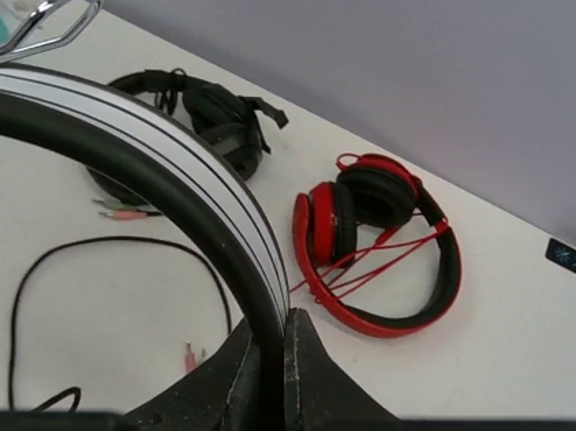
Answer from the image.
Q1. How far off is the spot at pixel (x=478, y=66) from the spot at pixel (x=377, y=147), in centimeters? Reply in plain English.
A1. The distance of the spot at pixel (x=377, y=147) from the spot at pixel (x=478, y=66) is about 17 centimeters.

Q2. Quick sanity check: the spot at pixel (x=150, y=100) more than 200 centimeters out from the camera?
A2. no

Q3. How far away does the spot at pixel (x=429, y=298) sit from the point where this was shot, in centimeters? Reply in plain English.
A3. The spot at pixel (x=429, y=298) is at a depth of 57 centimeters.

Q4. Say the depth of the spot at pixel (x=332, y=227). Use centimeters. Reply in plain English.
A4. The spot at pixel (x=332, y=227) sits 50 centimeters from the camera.

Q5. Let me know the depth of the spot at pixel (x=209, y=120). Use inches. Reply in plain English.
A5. The spot at pixel (x=209, y=120) lies at roughly 23 inches from the camera.

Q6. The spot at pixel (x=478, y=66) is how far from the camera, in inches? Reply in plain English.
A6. In this image, the depth of the spot at pixel (x=478, y=66) is roughly 21 inches.

